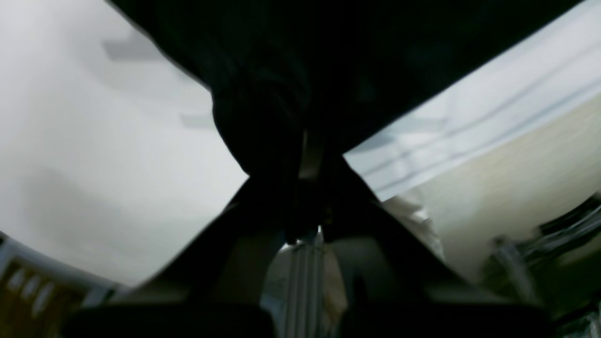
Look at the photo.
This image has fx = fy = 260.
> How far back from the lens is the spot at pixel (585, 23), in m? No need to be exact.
The spot at pixel (585, 23) appears at a camera distance of 0.13 metres.
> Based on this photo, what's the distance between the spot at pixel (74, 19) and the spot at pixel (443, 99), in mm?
The actual distance between the spot at pixel (74, 19) and the spot at pixel (443, 99) is close to 226 millimetres.
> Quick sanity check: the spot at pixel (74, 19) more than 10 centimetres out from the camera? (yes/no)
Yes
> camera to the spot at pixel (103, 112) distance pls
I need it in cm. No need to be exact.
In camera coordinates, the spot at pixel (103, 112) has a depth of 19 centimetres.
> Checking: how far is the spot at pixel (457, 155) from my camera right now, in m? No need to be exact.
Measured from the camera, the spot at pixel (457, 155) is 0.20 metres away.
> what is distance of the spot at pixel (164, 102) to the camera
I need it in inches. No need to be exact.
The estimated depth of the spot at pixel (164, 102) from the camera is 7 inches.
